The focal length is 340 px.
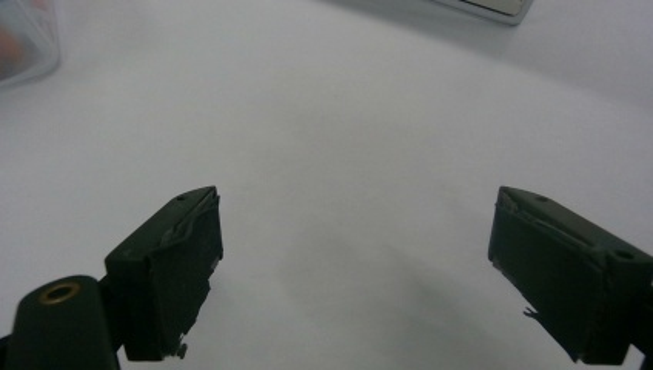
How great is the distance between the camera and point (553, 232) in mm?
72

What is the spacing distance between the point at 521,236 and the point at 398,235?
6.5cm

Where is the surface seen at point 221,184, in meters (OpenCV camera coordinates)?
(-0.048, 0.000, 0.154)

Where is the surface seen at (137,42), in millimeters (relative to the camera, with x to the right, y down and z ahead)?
(-115, -87, 203)

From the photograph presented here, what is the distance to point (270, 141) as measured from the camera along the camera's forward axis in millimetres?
167

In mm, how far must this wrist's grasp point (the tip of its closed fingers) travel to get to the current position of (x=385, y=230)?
39

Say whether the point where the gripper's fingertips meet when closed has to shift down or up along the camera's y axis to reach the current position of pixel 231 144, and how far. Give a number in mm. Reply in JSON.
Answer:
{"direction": "up", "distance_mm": 27}

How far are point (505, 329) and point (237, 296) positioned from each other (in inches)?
4.05

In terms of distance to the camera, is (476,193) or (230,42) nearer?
(476,193)

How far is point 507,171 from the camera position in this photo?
15.9cm

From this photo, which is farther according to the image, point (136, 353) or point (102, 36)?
point (102, 36)

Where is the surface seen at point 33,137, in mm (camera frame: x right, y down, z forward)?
(-146, -23, 165)

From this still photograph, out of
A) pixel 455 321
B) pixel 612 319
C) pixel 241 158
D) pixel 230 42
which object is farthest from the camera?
pixel 230 42

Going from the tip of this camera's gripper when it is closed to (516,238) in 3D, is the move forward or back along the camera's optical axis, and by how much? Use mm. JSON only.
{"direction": "back", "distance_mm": 29}

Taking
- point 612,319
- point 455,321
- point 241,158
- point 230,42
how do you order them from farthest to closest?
point 230,42, point 241,158, point 455,321, point 612,319

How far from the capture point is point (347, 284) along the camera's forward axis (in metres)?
0.133

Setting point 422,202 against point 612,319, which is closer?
point 612,319

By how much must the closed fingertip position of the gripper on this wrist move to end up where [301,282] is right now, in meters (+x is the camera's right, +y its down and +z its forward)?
(-0.019, 0.032, 0.021)

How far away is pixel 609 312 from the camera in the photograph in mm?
61

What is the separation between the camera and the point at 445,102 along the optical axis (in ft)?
0.593

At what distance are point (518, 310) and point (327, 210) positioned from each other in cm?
8.5

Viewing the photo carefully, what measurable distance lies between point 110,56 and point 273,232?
0.152 meters

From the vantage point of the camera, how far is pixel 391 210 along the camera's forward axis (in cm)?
15.0

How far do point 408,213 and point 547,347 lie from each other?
7.0cm

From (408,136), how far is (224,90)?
0.103 meters

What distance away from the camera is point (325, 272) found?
13.5 centimetres

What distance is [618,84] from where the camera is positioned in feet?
0.610
